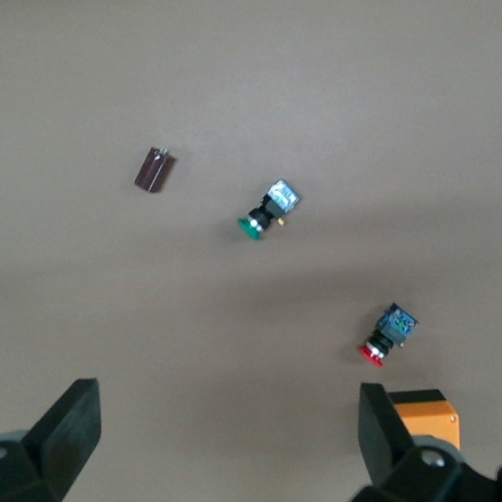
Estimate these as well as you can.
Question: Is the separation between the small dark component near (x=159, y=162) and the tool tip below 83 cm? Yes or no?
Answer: Yes

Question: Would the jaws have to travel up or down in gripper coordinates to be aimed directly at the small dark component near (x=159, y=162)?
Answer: Up

